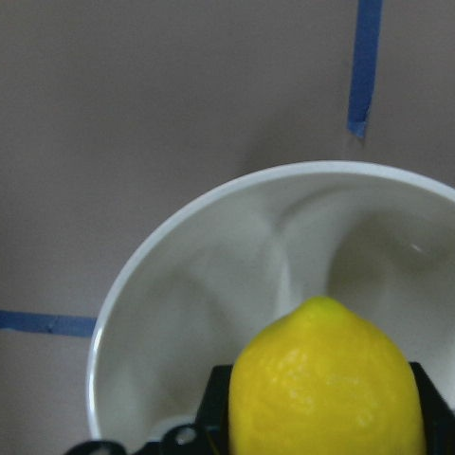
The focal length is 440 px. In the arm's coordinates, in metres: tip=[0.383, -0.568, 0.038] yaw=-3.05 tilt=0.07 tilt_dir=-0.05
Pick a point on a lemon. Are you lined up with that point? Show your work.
Lemon: pixel (325, 378)
Where the gripper would land: (314, 340)
Gap right in the image ≈ 0.004 m
Gap up in the image ≈ 0.021 m, after correcting for the viewing angle (in raw pixels, the point is below the landing spot)
Image right, in the arm's axes = (cos(yaw), sin(yaw)) = (cos(-3.05), sin(-3.05)) = (-0.996, -0.091)
Image up, in the arm's axes = (-sin(yaw), cos(yaw)) = (0.091, -0.996)
Move = gap right × image right + gap up × image up = 0.004 × (-0.996, -0.091) + 0.021 × (0.091, -0.996) = (-0.002, -0.021) m
Goal = tip + move = (0.383, -0.568) + (-0.002, -0.021) = (0.381, -0.589) m
Length of the move = √((-0.002)² + (-0.021)²) = 0.021 m
Lined up (within 0.02 m)? 0.021 ≥ 0.02, so no
